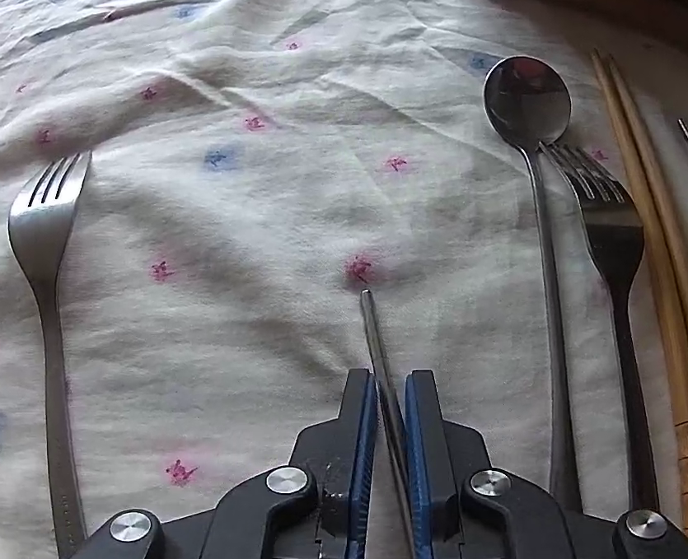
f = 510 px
In terms of distance from the camera, does the surface at (39, 105) exceed the surface at (138, 294)? yes
In terms of distance from the camera, does the surface at (486, 88) exceed the surface at (106, 442)? yes
In terms of distance from the camera, does the surface at (67, 550) exceed the surface at (582, 231)? no
From the surface at (106, 442), how far is the surface at (67, 550)? approx 1.3 inches
